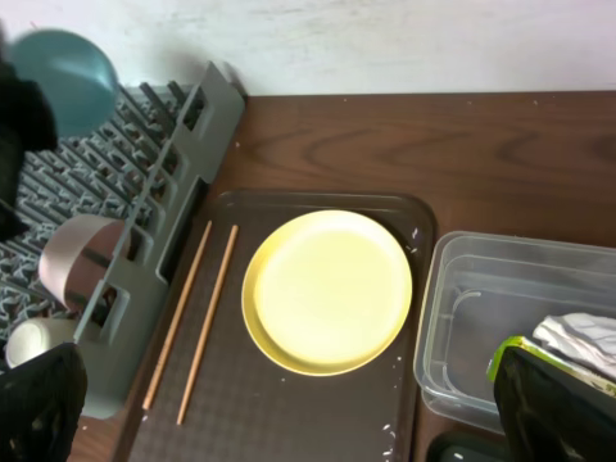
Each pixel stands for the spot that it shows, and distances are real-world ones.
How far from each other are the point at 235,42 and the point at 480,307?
1.493 feet

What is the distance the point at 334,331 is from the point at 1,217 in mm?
323

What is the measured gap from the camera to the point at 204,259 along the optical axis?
53.1 centimetres

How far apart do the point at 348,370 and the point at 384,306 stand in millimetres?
75

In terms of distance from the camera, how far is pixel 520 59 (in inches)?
19.04

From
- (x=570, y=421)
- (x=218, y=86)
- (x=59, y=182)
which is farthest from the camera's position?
(x=59, y=182)

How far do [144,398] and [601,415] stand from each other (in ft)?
1.60

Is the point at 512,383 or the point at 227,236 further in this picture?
the point at 227,236

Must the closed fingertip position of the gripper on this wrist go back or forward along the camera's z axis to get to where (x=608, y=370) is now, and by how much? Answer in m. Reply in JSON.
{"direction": "forward", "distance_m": 0.241}

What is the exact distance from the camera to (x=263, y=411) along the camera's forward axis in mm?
425

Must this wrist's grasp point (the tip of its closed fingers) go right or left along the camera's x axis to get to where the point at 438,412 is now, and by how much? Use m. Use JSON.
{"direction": "right", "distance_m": 0.122}

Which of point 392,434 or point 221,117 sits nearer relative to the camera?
point 392,434

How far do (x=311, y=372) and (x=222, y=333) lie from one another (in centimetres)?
12.0

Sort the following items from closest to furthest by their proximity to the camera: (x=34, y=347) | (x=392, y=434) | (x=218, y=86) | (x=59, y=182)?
(x=392, y=434) < (x=34, y=347) < (x=218, y=86) < (x=59, y=182)

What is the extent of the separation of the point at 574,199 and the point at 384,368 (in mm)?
262

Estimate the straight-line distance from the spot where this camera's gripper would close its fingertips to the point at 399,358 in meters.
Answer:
0.34

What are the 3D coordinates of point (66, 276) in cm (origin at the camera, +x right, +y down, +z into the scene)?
(-27.0, 5.1, 44.8)

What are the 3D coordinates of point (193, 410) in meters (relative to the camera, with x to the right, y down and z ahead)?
(-0.125, 0.194, 0.445)

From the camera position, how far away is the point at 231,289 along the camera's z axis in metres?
0.50

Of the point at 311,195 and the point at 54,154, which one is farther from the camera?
the point at 54,154

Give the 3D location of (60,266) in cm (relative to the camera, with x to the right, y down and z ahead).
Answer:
(-27.7, 4.0, 45.0)

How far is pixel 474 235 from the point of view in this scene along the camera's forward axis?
1.136 ft

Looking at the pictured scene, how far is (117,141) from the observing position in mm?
677

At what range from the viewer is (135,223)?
0.47 meters

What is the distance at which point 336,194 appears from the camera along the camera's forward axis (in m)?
0.52

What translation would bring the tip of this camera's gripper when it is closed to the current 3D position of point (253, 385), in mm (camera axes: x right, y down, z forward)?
(-53, 130, 345)

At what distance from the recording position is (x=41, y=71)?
0.42 metres
